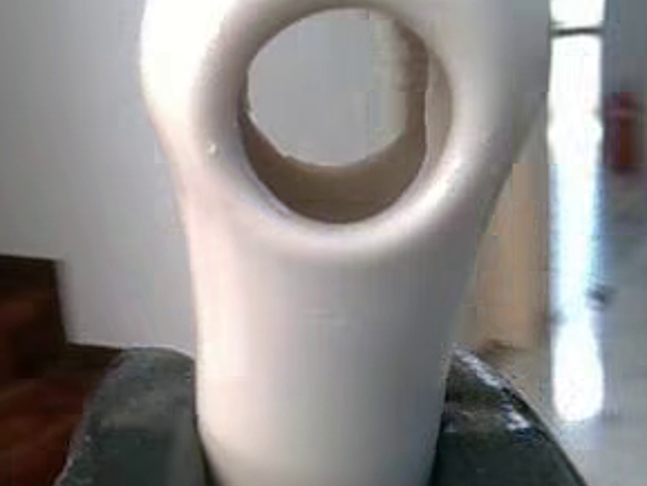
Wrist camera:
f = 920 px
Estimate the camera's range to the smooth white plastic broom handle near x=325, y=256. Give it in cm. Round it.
6
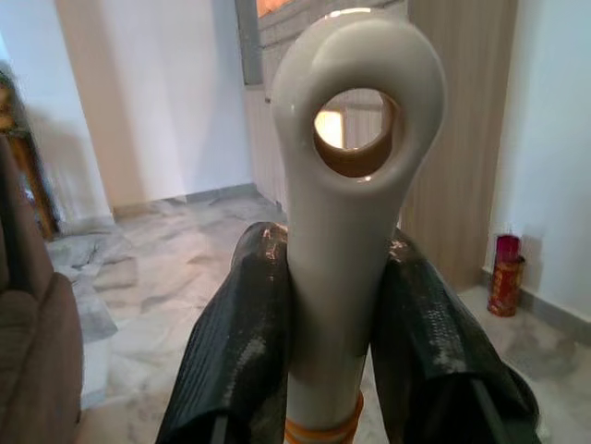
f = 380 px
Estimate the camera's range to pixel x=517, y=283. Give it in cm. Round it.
132
